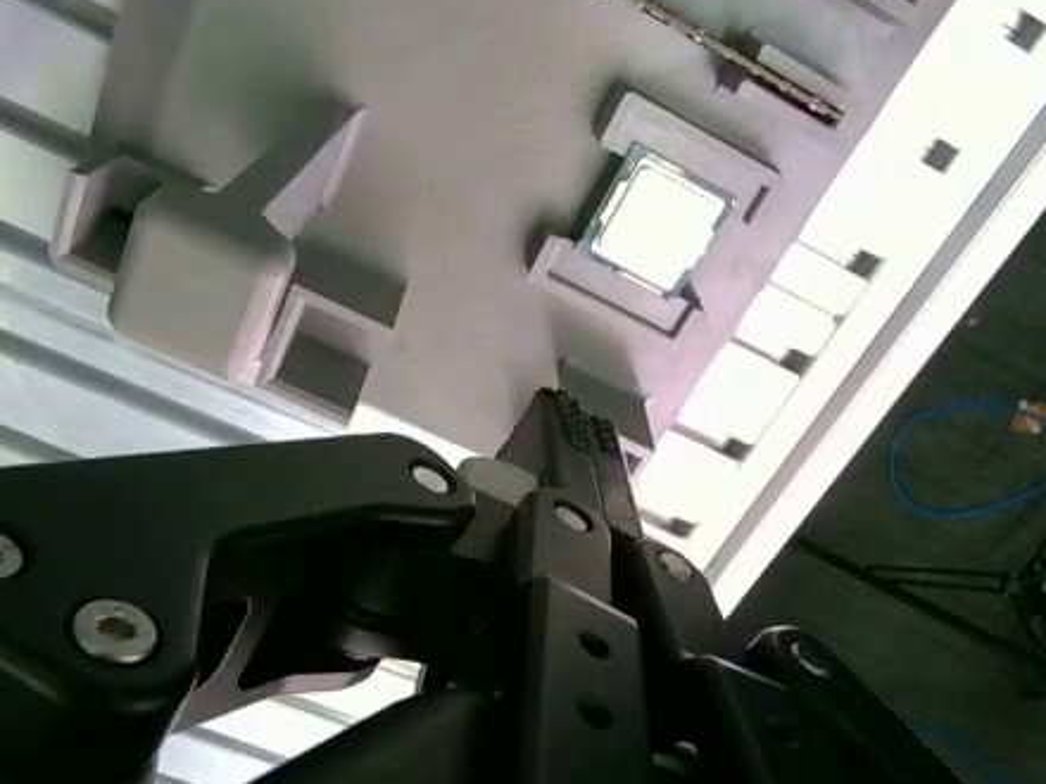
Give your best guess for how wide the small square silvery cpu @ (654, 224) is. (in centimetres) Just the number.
3.6
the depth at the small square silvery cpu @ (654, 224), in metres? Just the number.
0.294
